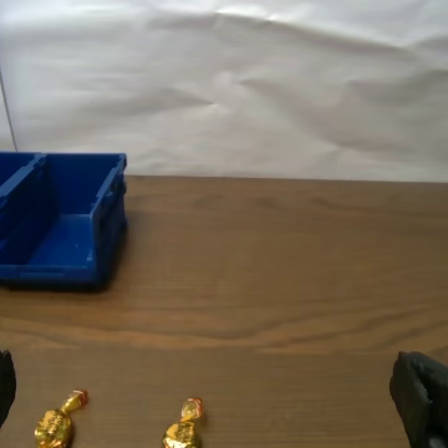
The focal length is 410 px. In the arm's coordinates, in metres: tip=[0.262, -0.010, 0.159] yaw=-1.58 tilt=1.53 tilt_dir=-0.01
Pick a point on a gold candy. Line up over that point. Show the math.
Gold candy: pixel (55, 427)
Where the gripper would land: below the image
Offset right in the image: about -0.095 m
Offset up in the image: about 0.084 m
Image right, in the arm's axes = (cos(yaw), sin(yaw)) = (cos(-1.58), sin(-1.58)) = (-0.009, -1.000)
Image up, in the arm's axes = (-sin(yaw), cos(yaw)) = (1.000, -0.009)
Move = offset right * image right + offset up * image up = -0.095 * (-0.009, -1.000) + 0.084 * (1.000, -0.009) = (0.085, 0.094) m
New position = tip + move = (0.262, -0.010) + (0.085, 0.094) = (0.347, 0.084) m
Length of the move = sqrt(0.085^2 + 0.094^2) = 0.127 m
Lined up to begin with (within 0.02 m)? 0.127 >= 0.02, so no
